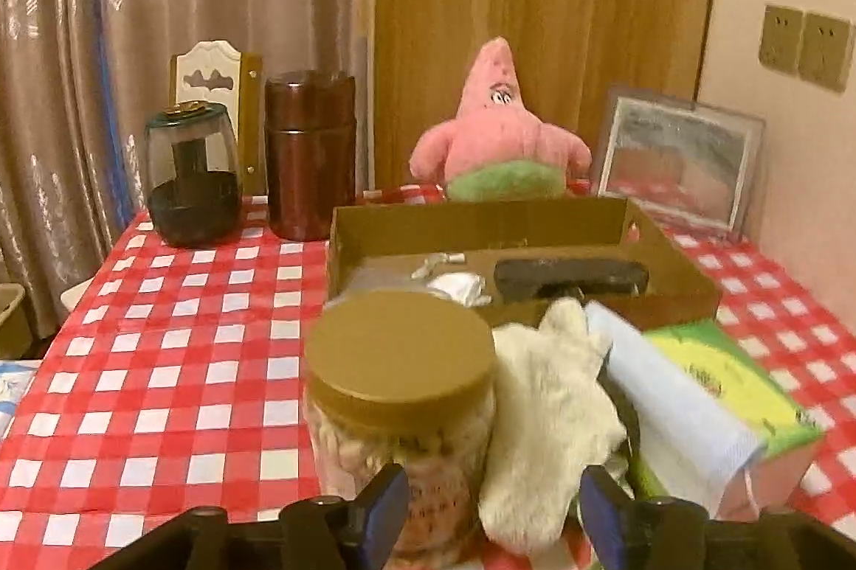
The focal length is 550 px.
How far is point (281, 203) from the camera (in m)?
0.606
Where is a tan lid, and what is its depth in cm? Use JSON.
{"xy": [401, 363], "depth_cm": 24.6}
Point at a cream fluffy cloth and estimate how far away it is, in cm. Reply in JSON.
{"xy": [557, 426], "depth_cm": 32.4}
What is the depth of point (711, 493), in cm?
26.5
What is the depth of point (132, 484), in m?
0.317
